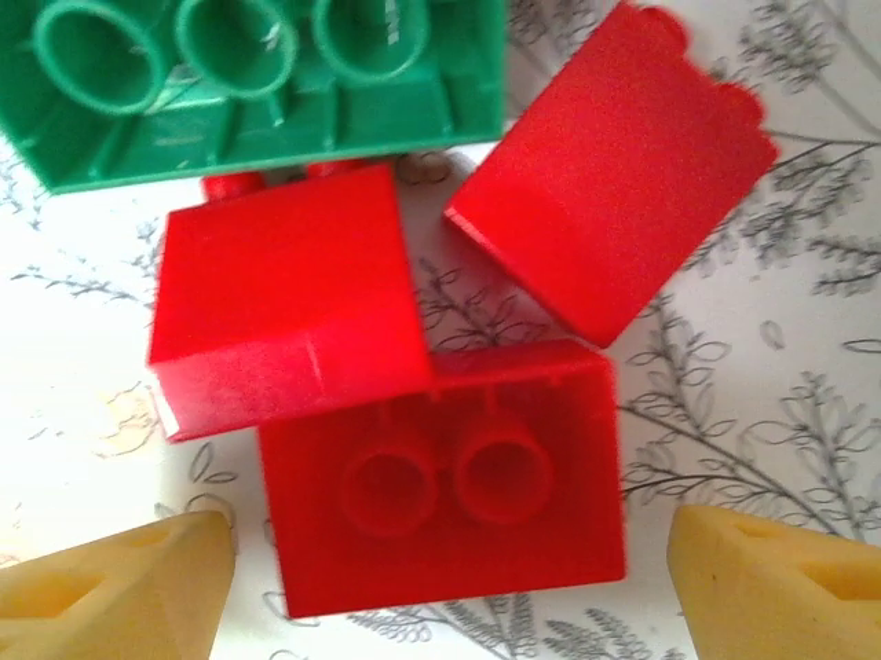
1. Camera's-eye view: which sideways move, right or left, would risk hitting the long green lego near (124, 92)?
left
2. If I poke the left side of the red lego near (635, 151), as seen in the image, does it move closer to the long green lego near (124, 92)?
no
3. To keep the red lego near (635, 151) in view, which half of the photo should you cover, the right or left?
left
